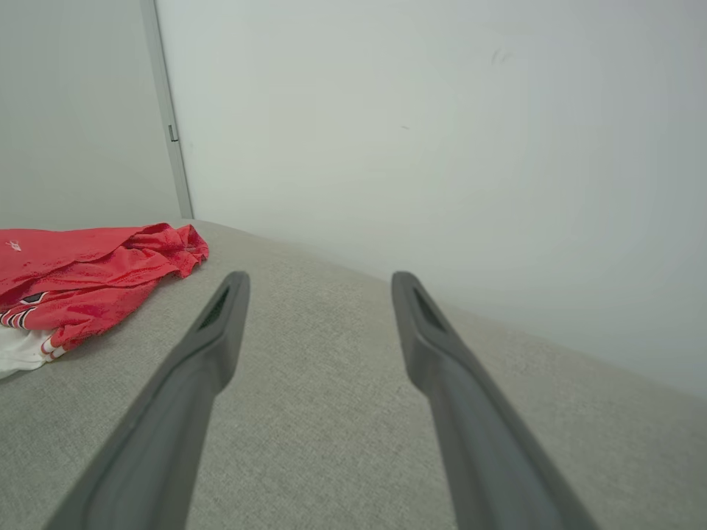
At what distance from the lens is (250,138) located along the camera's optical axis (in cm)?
68.8

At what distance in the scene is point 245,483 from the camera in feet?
0.68

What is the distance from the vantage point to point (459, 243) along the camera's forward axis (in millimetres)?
539

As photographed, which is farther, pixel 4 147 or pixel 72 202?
pixel 72 202

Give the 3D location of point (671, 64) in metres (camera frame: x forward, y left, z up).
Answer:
(0.365, -0.310, 0.196)

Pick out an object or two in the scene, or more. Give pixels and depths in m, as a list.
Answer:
- garment [66, 271]: 0.335 m

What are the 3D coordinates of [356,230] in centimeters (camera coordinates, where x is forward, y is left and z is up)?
(63.0, -0.3, 6.0)

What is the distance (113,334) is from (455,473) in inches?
13.31

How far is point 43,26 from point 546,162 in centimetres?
80.9

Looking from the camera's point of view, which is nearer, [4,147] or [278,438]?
[278,438]

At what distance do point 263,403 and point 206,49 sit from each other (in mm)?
700

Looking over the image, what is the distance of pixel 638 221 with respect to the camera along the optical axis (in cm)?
42.4

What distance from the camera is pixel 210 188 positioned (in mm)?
809

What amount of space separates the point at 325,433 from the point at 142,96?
78.4cm

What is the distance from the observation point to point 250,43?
60.9 cm

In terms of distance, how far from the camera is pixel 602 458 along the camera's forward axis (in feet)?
0.81

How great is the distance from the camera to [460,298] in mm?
567

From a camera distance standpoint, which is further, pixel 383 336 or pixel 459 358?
pixel 383 336
